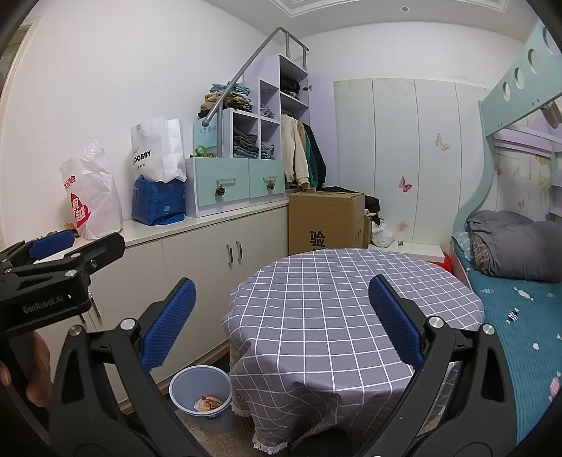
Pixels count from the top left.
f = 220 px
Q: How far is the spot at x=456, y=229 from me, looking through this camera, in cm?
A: Around 138.8 centimetres
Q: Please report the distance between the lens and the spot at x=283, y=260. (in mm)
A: Around 659 millimetres
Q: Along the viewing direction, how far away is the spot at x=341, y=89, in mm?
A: Around 1745 millimetres
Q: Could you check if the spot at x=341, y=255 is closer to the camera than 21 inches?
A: Nope
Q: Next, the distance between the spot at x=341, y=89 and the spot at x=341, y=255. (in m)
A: Around 1.734 metres
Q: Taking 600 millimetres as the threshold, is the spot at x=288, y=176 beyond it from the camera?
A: Yep
